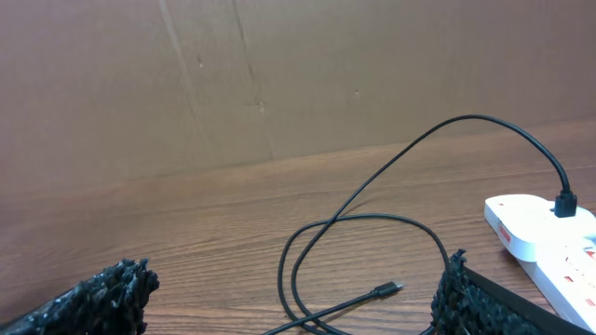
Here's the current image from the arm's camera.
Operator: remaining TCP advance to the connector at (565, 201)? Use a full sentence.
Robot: Only counting the approach direction, the connector at (565, 201) is forward of the fingertip plane by 15.1 cm.
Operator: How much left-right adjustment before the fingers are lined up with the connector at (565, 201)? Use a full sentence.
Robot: The left/right displacement of the connector at (565, 201) relative to the tool tip is 23.1 cm right.
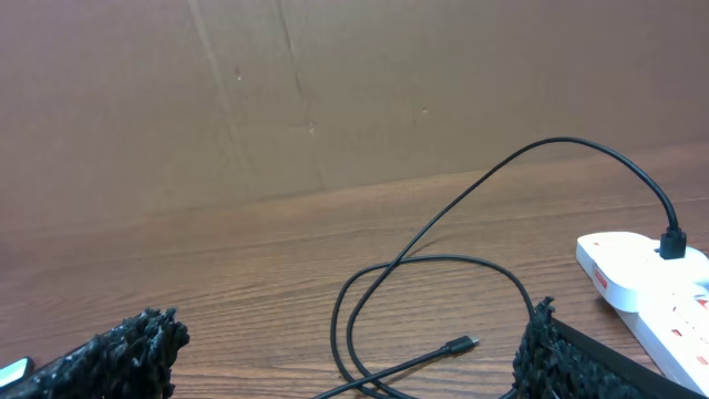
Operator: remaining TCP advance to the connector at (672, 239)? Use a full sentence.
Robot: Only counting the approach direction, the connector at (672, 239) is forward of the fingertip plane by 15.1 cm.
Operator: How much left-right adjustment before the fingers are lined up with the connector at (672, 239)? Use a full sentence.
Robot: The left/right displacement of the connector at (672, 239) relative to the tool tip is 23.1 cm right.
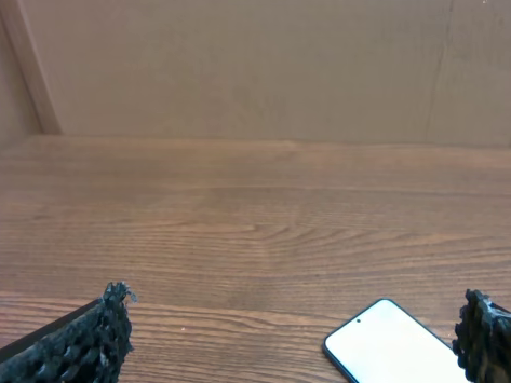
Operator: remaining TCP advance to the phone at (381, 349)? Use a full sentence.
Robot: Only counting the approach direction, the phone at (381, 349) is forward of the fingertip plane by 11.2 cm.
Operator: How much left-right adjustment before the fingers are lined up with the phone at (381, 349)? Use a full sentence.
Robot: The left/right displacement of the phone at (381, 349) relative to the tool tip is 6.3 cm right.
